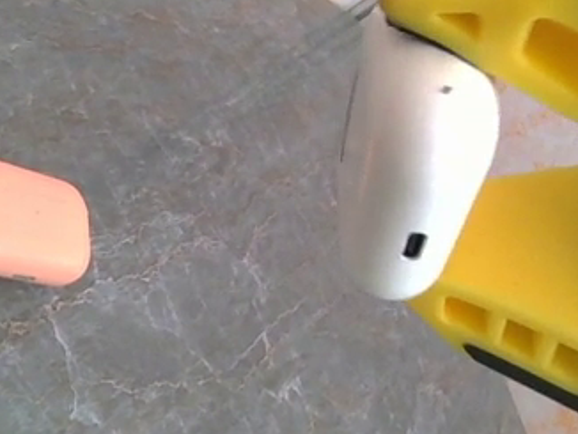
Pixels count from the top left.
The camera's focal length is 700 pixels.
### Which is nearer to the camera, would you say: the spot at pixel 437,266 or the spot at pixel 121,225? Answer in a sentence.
Between the spot at pixel 437,266 and the spot at pixel 121,225, the one that comes first in depth is the spot at pixel 437,266.

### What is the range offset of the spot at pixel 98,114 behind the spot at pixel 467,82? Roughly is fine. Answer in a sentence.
Relative to the spot at pixel 467,82, the spot at pixel 98,114 is further back by 23 cm.

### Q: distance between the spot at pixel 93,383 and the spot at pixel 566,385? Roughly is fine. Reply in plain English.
Straight-line distance, the spot at pixel 93,383 to the spot at pixel 566,385: 18 cm.

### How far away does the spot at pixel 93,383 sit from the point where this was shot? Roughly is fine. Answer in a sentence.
From the viewpoint of this photo, the spot at pixel 93,383 is 27 cm away.

